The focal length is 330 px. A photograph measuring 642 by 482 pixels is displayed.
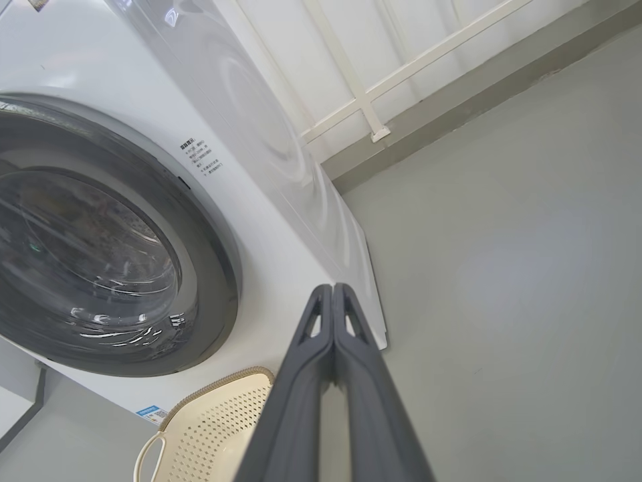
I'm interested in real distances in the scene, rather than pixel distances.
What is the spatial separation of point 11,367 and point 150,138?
1572 mm

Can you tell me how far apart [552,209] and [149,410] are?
913mm

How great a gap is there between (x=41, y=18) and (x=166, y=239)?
0.26m

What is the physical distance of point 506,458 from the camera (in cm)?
37.9

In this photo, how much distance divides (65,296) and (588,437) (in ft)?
2.46

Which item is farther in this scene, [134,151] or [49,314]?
[49,314]

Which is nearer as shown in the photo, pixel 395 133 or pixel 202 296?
pixel 202 296

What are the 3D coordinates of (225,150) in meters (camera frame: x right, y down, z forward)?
(-0.111, -0.105, 0.386)

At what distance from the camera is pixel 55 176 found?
1.344ft

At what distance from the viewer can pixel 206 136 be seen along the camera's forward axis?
37.5 cm

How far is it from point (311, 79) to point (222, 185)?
86.8cm

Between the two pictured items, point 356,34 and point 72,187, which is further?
point 356,34

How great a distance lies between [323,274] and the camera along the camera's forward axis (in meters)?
0.49

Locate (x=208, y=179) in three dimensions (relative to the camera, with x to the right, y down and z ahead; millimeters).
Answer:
(-136, -75, 404)

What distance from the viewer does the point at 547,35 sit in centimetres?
107.4

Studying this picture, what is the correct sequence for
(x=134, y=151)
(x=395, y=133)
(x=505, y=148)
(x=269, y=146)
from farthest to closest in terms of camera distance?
(x=395, y=133), (x=505, y=148), (x=269, y=146), (x=134, y=151)

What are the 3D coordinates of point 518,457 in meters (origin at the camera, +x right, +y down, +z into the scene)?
(0.229, 0.251, 0.373)

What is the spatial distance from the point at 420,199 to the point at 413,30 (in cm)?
59.1

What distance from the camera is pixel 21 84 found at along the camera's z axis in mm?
336

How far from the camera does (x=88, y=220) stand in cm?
46.8

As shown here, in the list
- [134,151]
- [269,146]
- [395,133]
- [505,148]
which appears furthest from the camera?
[395,133]

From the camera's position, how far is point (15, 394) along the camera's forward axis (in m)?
1.25

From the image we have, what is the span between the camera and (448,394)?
0.48 metres
